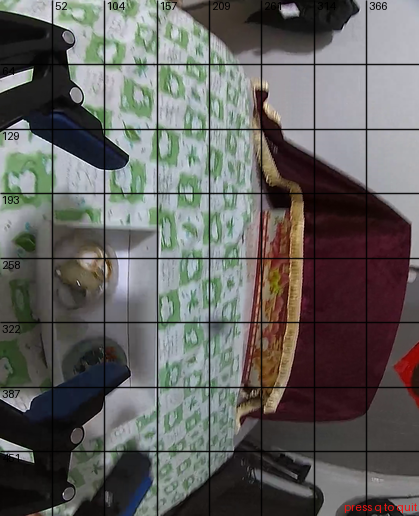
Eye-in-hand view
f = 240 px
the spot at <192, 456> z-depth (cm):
37.0
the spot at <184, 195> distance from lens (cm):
28.1
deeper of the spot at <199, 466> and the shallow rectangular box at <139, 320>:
spot at <199, 466>
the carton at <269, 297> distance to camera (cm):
47.8
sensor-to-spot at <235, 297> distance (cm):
39.7
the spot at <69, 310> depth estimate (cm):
17.7
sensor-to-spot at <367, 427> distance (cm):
53.0
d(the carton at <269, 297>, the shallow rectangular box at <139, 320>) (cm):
32.4
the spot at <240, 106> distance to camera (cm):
36.9
